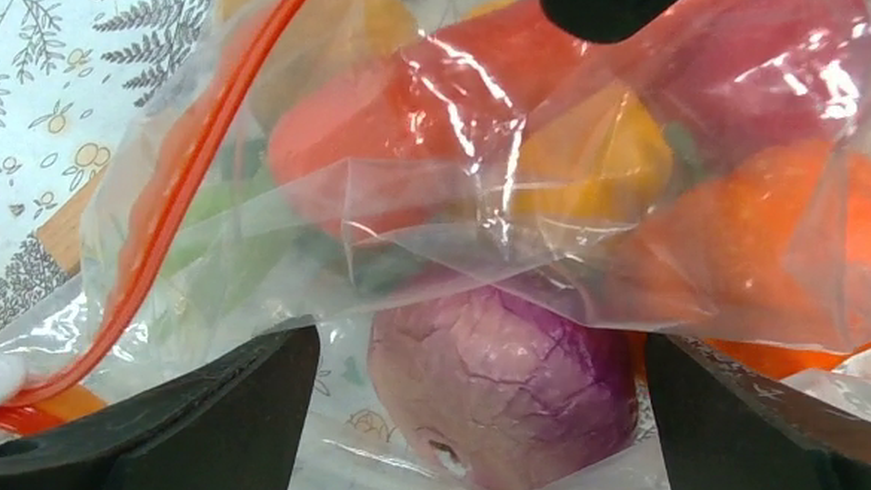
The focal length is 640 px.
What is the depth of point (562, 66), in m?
0.151
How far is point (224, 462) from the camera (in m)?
0.100
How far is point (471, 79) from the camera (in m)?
0.150
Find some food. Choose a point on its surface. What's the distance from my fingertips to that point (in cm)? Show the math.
Where the fingertips would meet: pixel (477, 336), depth: about 14.9 cm
Food: pixel (503, 382), depth: about 13.7 cm
Forward = object depth - fingertip depth = 13.7 - 14.9 = -1.2 cm
Right of the fingertips: about 0.6 cm
Down from the fingertips: about 0.8 cm
Straight-line distance = sqrt(forward^2 + right^2 + down^2) = sqrt((-1.2)^2 + 0.6^2 + 0.8^2) = 1.6 cm
